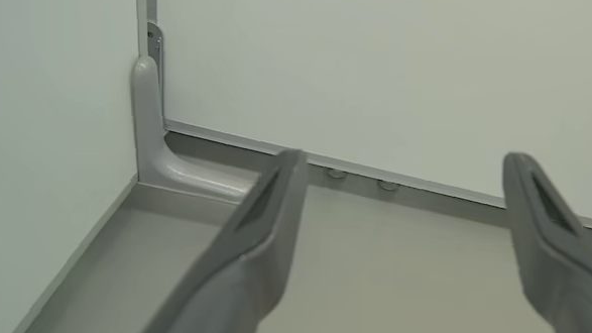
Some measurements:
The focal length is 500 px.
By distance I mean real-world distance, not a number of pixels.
Q1. How long would a straight line from point column 221, row 285 to point column 545, row 144 be?
A1. Roughly 729 millimetres.

Q2. How long would a straight line from point column 46, row 15 to point column 192, row 311 be?
A2. Roughly 430 millimetres.

Q3. How long would a straight line from point column 99, row 185 to point column 376, row 50 be?
A3. Roughly 382 millimetres.

Q4. Give me the depth of point column 192, row 311.
A4. Roughly 78 millimetres.

Q5. What distance separates point column 492, row 215 from the camera?
A5. Roughly 856 millimetres.

Q6. Point column 46, row 15 closer than point column 99, row 185?
A6. Yep.

Q7. Depth reading at point column 545, row 144?
A7. Roughly 697 millimetres.

Q8. Tell me the distance between the camera and point column 376, row 50.
A8. Roughly 670 millimetres.

